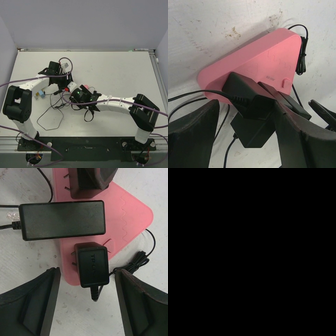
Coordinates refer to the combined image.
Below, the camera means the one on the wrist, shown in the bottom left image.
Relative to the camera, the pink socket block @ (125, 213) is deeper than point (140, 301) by 4.0 in.
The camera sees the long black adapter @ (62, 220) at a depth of 4.9 in.
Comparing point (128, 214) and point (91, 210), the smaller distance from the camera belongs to point (91, 210).
